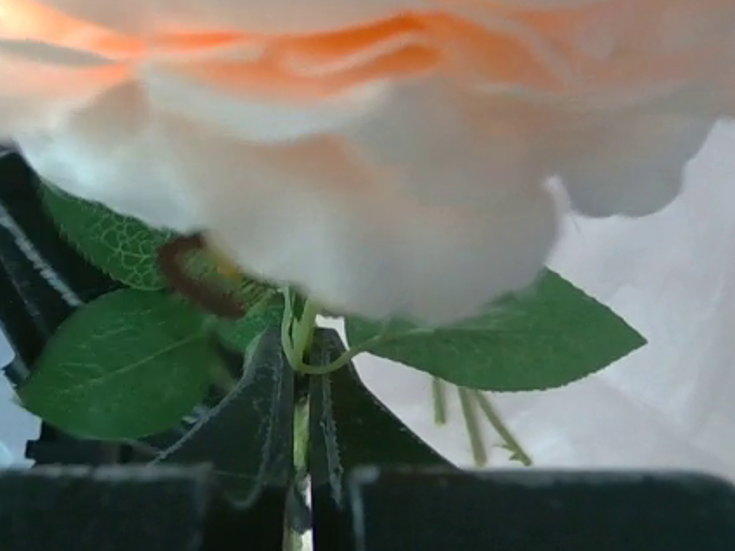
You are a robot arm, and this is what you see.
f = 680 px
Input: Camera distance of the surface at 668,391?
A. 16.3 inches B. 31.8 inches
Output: A
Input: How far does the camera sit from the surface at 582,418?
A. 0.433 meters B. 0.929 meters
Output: A
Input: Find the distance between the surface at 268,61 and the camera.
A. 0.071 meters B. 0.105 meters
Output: A
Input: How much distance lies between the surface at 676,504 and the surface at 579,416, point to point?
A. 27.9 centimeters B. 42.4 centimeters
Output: B
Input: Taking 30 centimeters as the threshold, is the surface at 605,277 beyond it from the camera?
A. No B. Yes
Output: B
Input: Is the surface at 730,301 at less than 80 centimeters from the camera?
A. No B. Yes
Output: B
